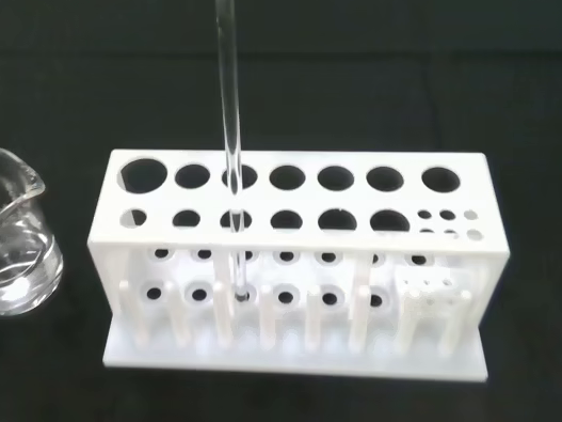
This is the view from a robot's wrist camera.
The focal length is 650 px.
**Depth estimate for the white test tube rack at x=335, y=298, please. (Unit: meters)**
0.427 m

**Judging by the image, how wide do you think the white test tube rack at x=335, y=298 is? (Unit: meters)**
0.132 m

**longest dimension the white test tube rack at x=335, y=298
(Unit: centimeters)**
22.5 cm

